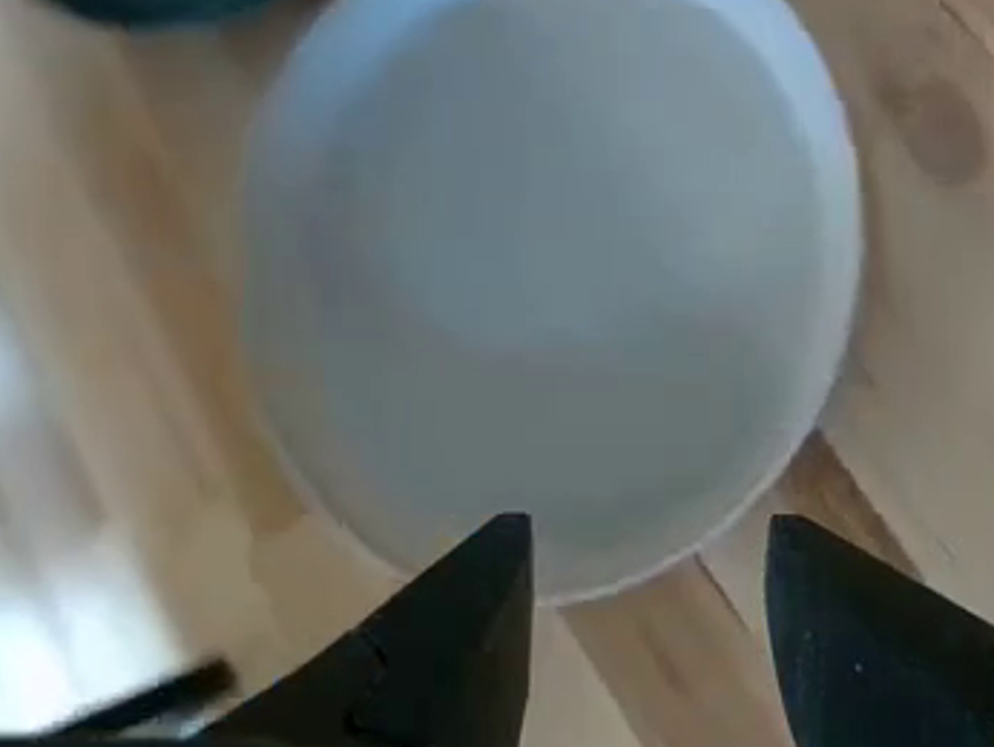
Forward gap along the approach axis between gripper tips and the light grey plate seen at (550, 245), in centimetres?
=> 16.6 centimetres
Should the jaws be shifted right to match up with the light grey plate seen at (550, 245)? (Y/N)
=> N
